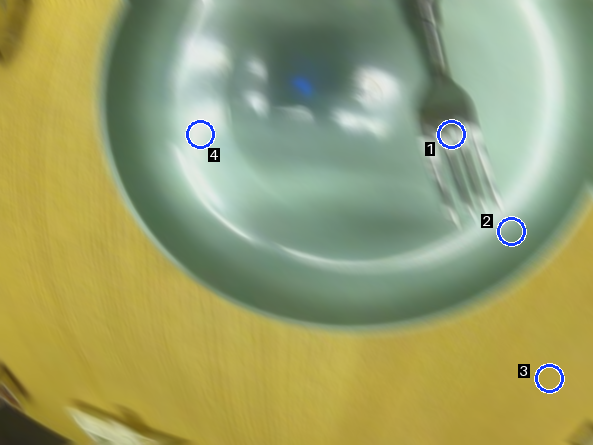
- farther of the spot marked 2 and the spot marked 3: spot marked 3
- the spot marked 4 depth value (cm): 15.2
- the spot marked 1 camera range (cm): 13.7
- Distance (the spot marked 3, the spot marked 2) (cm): 17.6
